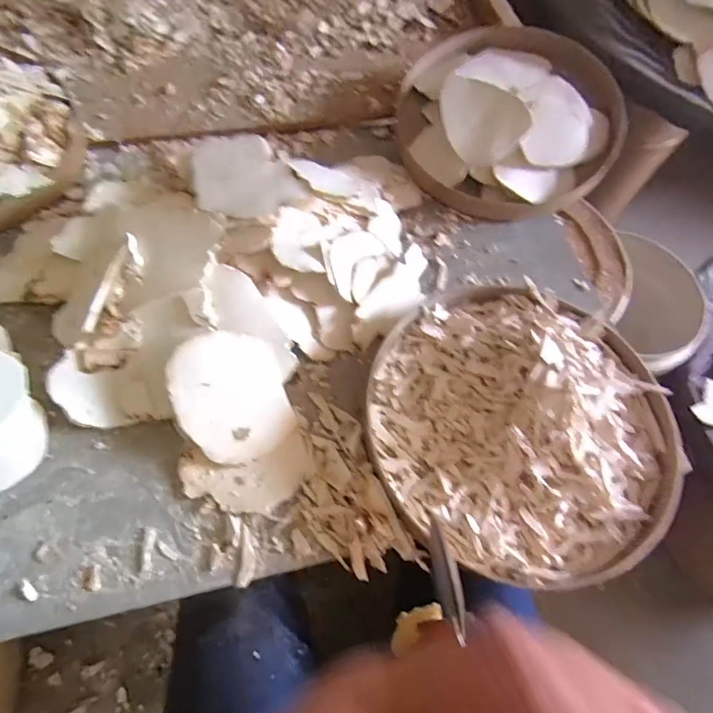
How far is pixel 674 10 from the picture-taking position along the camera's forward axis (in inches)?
31.78

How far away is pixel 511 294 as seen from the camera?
507 millimetres

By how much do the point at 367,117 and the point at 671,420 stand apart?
1.888 ft

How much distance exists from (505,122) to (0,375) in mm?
633

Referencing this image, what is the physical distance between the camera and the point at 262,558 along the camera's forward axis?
1.322ft

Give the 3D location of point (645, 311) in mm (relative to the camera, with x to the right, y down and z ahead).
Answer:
(574, -90, 871)

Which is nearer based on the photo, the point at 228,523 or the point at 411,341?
the point at 228,523

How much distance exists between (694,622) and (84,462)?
1.279 metres

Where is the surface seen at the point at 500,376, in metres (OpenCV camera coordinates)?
(0.144, 0.020, 0.437)

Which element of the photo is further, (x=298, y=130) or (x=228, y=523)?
(x=298, y=130)

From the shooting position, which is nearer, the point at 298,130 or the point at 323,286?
the point at 323,286

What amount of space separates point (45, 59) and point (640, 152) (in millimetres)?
1219

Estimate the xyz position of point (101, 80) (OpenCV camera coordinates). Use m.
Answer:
(-0.382, -0.415, 0.658)

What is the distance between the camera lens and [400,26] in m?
0.745

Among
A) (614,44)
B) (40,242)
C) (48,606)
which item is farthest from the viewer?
(614,44)

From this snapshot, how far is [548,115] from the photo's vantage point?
57.2 centimetres

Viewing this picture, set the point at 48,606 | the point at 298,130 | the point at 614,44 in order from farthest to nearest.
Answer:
the point at 614,44 → the point at 298,130 → the point at 48,606

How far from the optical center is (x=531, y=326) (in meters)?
0.467

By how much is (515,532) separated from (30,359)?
0.525 metres

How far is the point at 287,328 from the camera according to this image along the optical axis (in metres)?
0.485

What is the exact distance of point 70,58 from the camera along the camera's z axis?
2.212 ft

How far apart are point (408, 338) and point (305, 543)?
0.780ft

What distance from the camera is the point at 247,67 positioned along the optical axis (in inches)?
26.90
